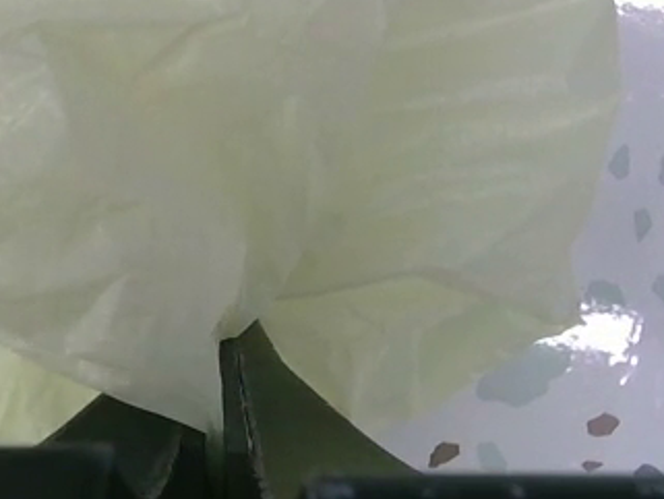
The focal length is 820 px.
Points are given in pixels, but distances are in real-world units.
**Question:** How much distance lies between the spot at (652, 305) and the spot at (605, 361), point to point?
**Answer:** Around 1.9 cm

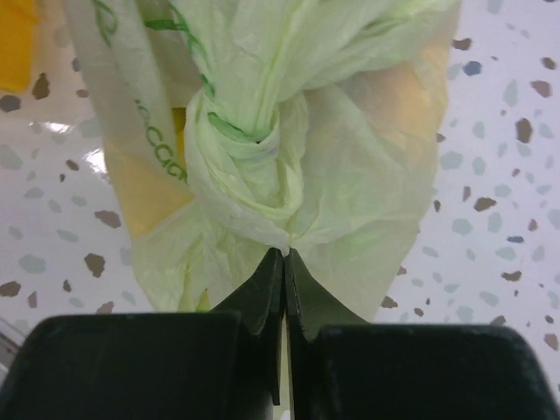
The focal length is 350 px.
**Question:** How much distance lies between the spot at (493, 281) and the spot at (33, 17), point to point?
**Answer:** Around 41.7 cm

